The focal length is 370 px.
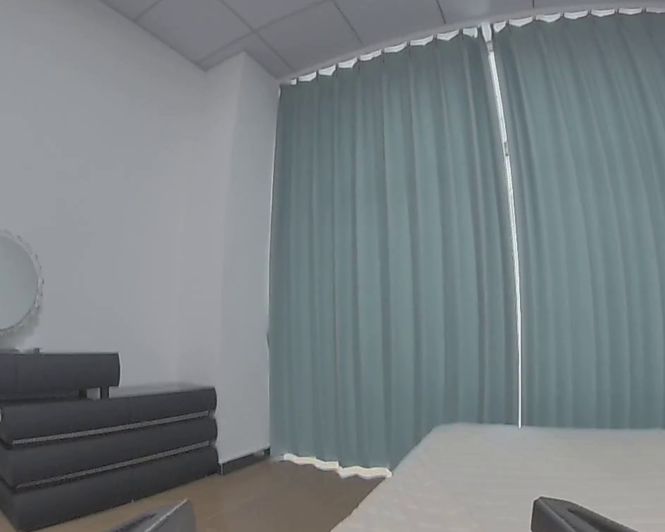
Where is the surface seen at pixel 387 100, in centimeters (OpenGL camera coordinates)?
(36.1, 115.3, -245.7)

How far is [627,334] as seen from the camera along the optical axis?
1.492 m

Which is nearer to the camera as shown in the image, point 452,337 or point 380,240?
point 452,337

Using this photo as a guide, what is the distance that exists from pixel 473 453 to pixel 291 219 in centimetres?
197.2

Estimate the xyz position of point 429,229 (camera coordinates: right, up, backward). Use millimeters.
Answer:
(566, 223, -2125)

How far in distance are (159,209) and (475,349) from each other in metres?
2.107

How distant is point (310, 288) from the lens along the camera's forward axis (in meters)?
2.436

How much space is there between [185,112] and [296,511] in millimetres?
2669

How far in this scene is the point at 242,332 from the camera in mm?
2315

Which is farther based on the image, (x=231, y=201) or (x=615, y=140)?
(x=231, y=201)

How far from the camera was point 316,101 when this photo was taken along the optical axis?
2751mm

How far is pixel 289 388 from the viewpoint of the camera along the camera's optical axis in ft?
7.772

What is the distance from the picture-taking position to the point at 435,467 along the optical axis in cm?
94.5

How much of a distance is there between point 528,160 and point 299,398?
80.16 inches

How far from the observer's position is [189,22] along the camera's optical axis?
224.9cm

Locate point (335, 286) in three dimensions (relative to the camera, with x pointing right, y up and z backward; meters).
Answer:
(0.019, -0.131, -2.354)

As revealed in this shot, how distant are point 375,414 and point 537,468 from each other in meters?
1.276

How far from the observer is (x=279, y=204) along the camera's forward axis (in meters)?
2.706

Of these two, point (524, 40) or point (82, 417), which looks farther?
point (524, 40)

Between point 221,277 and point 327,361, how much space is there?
841 mm

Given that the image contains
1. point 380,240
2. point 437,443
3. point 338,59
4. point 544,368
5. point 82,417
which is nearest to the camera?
point 437,443

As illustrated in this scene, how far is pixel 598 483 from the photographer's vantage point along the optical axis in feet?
2.256

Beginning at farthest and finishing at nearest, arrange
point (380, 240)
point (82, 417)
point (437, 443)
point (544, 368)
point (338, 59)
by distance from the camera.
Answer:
point (338, 59), point (380, 240), point (544, 368), point (82, 417), point (437, 443)
